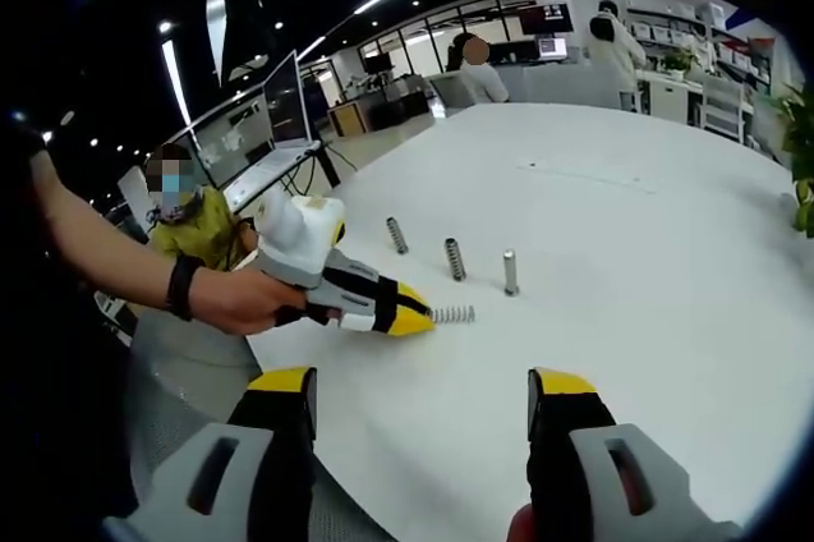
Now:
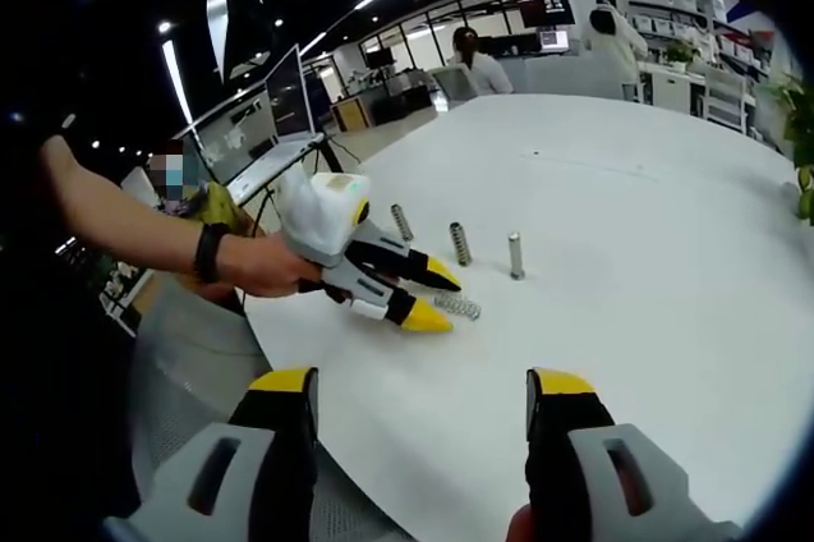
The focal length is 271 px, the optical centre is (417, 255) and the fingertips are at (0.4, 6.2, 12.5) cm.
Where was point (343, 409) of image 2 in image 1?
[336, 421]
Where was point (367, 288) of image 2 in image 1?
[352, 301]
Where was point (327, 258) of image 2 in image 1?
[309, 279]
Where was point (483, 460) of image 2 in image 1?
[476, 467]
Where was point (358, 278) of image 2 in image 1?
[341, 294]
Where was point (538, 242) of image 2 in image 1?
[533, 257]
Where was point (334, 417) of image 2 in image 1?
[328, 431]
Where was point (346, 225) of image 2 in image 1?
[326, 245]
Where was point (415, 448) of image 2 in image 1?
[409, 456]
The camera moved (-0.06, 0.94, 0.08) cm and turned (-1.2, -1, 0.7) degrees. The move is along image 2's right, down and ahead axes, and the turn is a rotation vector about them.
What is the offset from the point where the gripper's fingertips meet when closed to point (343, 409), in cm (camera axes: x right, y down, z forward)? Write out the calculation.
Same point in image 1: (336, 421)
Lens distortion: too large to triangulate
Estimated depth: about 22.9 cm
Right of the camera: about -7.4 cm
Down from the camera: about 15.1 cm
From the fingertips = (right, down, depth) - fingertips = (-7.4, 15.1, 22.9) - (0.4, 6.2, 12.5) = (-7.8, 8.9, 10.4) cm
Would the fingertips close on that exact spot? no
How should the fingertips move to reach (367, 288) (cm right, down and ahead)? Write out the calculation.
Same point in image 1: (352, 301)
Lens distortion: small
With the camera's turn undone = (352, 301) rotated by (1.2, 1, -0.7) degrees = (358, 296)
Disparity in x = 358 - 367 = -9 px, too small to triangulate
Estimated depth: about 23.8 cm
Right of the camera = (x - centre x) * depth / focal length = (367 - 417) * 23.8 / 271 = -4.4 cm
Down from the camera = (y - centre y) * depth / focal length = (288 - 255) * 23.8 / 271 = 2.9 cm
From the fingertips = (right, down, depth) - fingertips = (-4.4, 2.9, 23.8) - (0.4, 6.2, 12.5) = (-4.8, -3.3, 11.3) cm
Would the fingertips close on that exact spot? no
